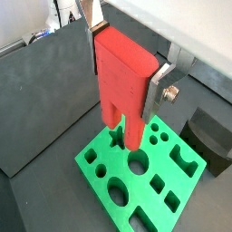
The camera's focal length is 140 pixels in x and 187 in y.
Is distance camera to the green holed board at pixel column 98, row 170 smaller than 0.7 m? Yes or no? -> Yes.
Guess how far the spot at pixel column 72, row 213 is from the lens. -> 0.332 m.
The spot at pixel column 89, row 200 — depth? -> 0.345 m.
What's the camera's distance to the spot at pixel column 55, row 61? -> 0.408 m.
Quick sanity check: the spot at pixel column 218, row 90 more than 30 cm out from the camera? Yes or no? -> Yes.
